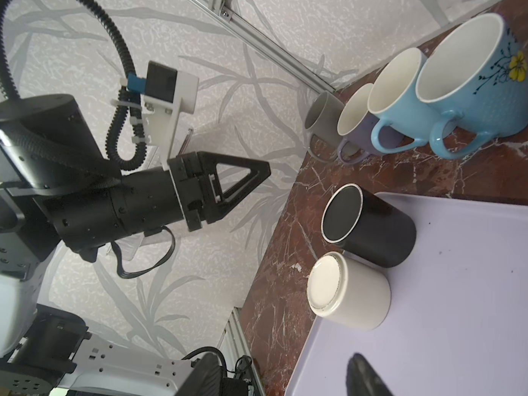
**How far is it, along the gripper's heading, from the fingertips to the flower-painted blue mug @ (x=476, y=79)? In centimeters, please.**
19 centimeters

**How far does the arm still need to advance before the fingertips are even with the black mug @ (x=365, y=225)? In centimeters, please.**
21 centimeters

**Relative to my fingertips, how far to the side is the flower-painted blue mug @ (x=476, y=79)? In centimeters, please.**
18 centimeters right

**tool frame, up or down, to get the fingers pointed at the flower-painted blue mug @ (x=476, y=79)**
up

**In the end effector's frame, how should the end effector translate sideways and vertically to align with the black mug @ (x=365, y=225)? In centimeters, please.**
11 centimeters right and 6 centimeters down

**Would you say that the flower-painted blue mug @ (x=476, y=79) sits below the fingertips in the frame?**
no

